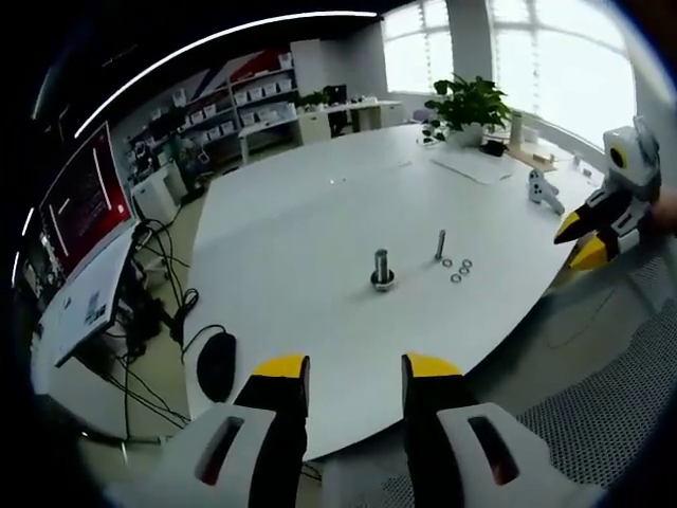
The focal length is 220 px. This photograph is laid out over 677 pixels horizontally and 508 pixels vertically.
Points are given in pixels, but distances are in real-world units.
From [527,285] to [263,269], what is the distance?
490mm

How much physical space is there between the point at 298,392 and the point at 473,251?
1.306 feet

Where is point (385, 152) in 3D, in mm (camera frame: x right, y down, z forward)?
(135, -417, 817)

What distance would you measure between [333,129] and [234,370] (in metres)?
3.630

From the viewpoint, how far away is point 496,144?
746 mm

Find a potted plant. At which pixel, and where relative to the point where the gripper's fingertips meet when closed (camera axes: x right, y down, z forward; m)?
[471,106], offset (0.501, -0.682, 0.553)

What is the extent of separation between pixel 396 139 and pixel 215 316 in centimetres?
104.1

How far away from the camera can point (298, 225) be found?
50.3 cm

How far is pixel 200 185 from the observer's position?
3014mm

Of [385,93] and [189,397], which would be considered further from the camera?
[385,93]

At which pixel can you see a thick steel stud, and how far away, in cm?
(382,268), 31.6 cm

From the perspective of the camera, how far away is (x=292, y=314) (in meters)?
0.330

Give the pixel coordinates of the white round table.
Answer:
[296,233]

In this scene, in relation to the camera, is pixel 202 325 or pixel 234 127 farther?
pixel 234 127

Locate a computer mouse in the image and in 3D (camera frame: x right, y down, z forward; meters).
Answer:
(216, 365), at (-0.190, 0.151, 0.246)

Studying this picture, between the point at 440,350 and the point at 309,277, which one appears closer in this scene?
the point at 440,350

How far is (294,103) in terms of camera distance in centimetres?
260.7

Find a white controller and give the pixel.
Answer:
(545, 191)

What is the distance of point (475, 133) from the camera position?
0.788 m

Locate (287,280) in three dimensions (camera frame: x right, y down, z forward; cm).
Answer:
(-11.3, 4.1, 38.2)

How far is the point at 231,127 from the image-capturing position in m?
3.560

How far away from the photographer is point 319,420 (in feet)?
0.698
